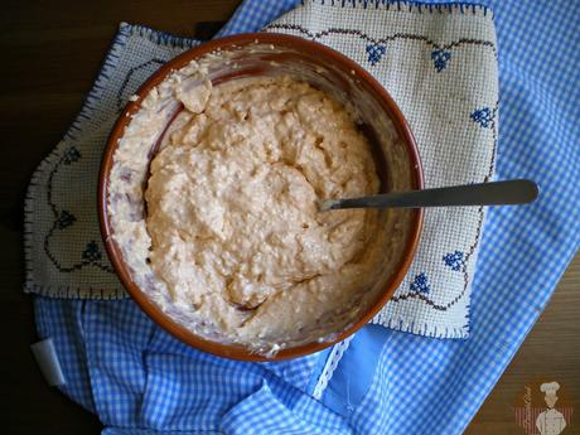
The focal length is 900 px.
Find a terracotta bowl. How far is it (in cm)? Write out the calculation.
Location: (323, 78)
Endpoints: (172, 333), (351, 61)
Size in the image = √((351 - 172)² + (333 - 61)²) = 326 px
Actual size ≈ 19.7 cm
Distance = focal length · actual size / size in the image = 900 · 19.7 / 326 = 54.4 cm
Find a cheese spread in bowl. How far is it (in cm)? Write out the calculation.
Location: (257, 199)
Endpoints: (209, 53), (303, 351)
Size in the image = √((303 - 209)² + (351 - 53)²) = 312 px
Actual size ≈ 19.3 cm
Distance = focal length · actual size / size in the image = 900 · 19.3 / 312 = 55.7 cm
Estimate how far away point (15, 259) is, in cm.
62.5
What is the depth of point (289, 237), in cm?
55.0
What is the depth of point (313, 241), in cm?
55.2
